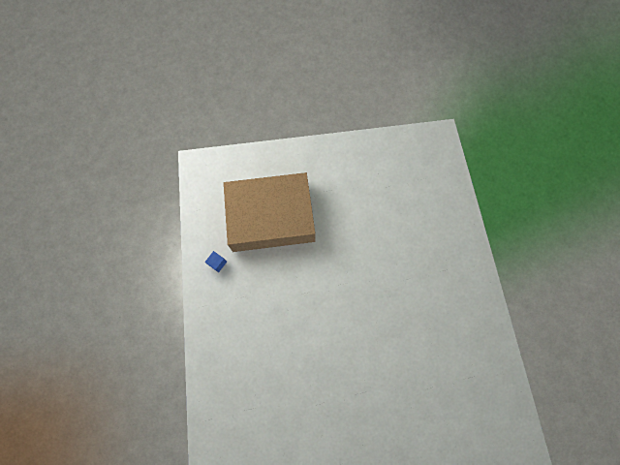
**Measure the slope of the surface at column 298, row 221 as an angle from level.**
0 degrees.

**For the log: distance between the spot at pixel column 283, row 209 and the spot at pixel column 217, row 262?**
23.4cm.

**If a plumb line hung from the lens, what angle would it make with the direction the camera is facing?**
18 degrees.

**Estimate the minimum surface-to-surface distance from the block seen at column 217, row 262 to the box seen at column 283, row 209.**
3.1cm.

